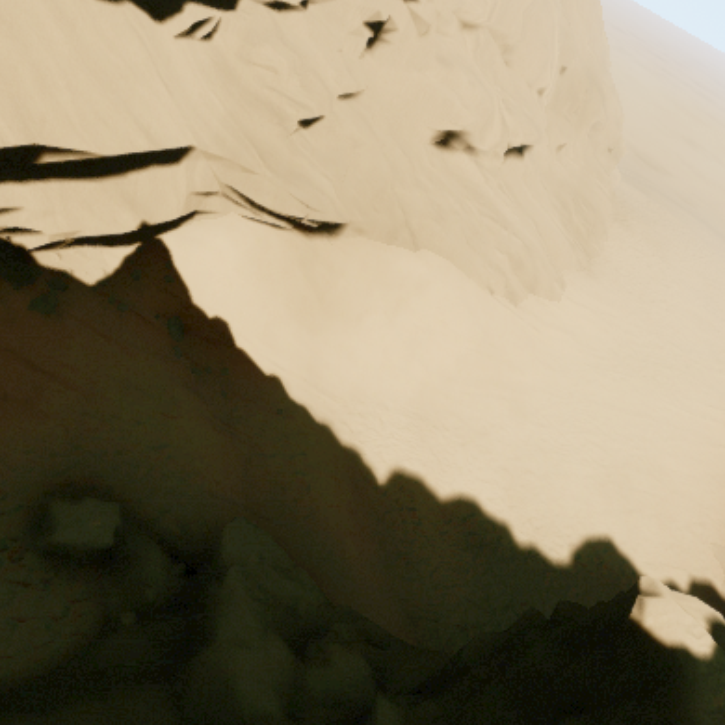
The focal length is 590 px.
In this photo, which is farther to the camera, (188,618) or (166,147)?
(166,147)

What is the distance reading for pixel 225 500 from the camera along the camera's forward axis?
623 inches

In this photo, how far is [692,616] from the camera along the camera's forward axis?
947cm

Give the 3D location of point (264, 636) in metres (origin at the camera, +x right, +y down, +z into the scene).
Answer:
(-1.92, 5.34, 11.46)

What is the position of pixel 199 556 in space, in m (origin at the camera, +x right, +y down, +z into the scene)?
(-3.91, 4.65, 14.01)

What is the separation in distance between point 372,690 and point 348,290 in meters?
14.5

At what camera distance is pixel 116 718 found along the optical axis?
10.0 m

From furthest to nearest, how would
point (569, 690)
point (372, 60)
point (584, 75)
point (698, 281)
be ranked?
point (698, 281)
point (584, 75)
point (372, 60)
point (569, 690)

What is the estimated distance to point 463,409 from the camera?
25316 millimetres

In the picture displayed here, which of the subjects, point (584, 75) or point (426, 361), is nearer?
point (426, 361)

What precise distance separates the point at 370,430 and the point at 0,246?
13299mm

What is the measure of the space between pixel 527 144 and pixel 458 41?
6234 millimetres

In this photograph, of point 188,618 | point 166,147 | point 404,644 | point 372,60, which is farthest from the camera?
point 372,60

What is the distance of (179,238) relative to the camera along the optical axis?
18.8 meters

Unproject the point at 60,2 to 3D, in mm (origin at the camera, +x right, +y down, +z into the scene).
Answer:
(-6676, -7914, 12864)

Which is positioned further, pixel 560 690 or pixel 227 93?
pixel 227 93

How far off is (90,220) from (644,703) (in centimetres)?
1595

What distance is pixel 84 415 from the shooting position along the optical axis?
1459 cm

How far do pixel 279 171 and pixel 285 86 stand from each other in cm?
267

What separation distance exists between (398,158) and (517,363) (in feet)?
35.2

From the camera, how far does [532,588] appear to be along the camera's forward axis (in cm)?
2203

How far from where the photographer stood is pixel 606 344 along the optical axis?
31318mm

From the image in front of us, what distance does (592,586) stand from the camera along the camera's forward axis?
23592 millimetres
